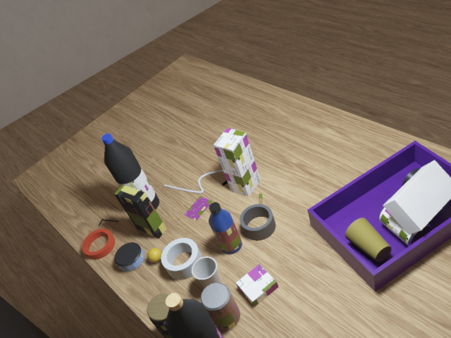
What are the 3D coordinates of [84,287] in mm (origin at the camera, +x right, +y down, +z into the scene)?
(-751, 631, 2472)

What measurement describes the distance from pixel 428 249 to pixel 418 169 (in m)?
0.233

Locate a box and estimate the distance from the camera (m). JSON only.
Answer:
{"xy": [421, 198], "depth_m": 1.121}

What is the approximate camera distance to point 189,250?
4.449 feet

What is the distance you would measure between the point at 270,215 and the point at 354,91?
6.298 ft

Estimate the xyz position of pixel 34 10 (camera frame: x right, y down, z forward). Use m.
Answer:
(-1.471, -1.222, 3.574)

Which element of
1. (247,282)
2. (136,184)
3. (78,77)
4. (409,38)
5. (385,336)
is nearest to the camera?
(385,336)

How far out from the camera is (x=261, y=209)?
1356 millimetres

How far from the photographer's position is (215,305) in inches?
43.08

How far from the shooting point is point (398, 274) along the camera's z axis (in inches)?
44.86

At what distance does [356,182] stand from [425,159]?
0.713 feet

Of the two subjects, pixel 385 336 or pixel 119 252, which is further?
pixel 119 252

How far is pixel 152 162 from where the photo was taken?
169.5 centimetres

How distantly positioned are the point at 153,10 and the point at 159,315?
3.527 metres

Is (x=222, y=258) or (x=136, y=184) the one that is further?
(x=136, y=184)

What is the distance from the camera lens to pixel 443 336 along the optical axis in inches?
40.03

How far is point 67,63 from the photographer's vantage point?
3915mm

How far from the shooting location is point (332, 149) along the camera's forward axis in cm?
149.7
